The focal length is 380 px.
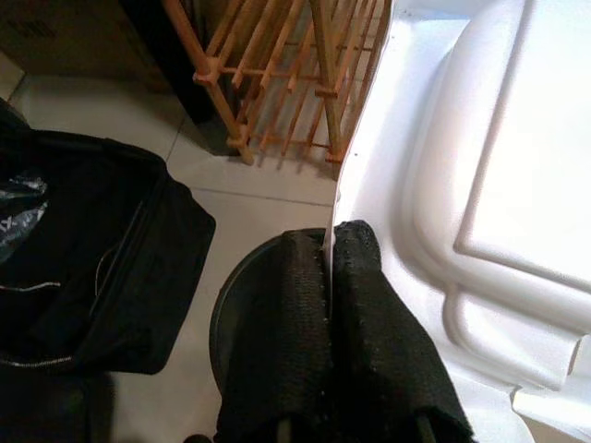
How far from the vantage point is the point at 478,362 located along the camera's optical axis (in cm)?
9.5

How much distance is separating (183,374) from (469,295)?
0.64m

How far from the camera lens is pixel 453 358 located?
0.10 meters

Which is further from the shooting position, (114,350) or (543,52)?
(114,350)

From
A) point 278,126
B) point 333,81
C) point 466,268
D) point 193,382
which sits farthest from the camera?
point 278,126

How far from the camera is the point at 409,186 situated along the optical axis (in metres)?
0.10

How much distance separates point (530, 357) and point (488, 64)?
0.08 metres

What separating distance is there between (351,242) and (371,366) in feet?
0.10

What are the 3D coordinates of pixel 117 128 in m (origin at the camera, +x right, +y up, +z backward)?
(-0.397, 0.198, -0.843)

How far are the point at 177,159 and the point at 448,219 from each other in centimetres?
77.4

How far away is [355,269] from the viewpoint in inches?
2.83

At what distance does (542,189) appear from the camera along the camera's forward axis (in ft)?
0.27

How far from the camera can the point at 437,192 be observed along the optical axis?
0.09m

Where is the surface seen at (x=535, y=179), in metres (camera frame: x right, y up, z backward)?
(0.055, 0.008, -0.084)

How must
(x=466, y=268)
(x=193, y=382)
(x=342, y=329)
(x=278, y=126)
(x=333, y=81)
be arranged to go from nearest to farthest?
(x=342, y=329) < (x=466, y=268) < (x=333, y=81) < (x=193, y=382) < (x=278, y=126)

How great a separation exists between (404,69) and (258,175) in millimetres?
631

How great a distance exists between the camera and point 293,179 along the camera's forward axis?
0.73 metres

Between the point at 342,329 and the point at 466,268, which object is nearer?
the point at 342,329

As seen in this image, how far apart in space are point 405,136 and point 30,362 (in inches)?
20.62

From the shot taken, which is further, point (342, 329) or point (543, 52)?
point (543, 52)

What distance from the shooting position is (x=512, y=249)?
3.16 inches

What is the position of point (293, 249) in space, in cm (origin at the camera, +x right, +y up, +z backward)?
(0.0, -0.7, -8.1)

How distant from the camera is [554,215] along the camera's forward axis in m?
0.08
